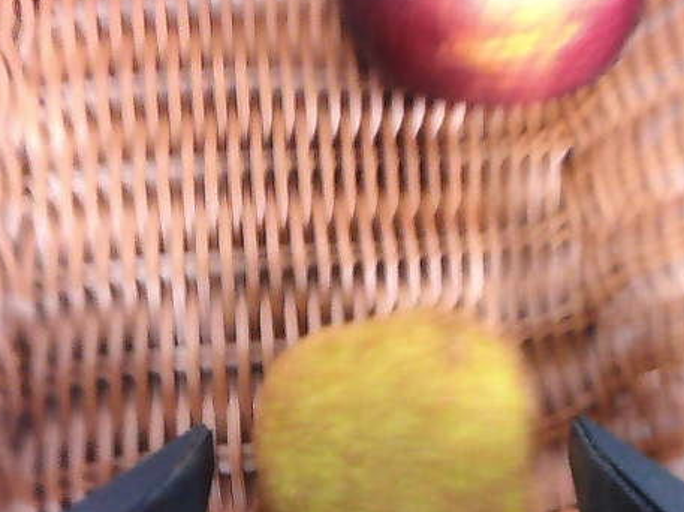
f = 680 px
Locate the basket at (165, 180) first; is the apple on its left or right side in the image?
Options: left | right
right
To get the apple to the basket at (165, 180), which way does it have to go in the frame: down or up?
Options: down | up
down
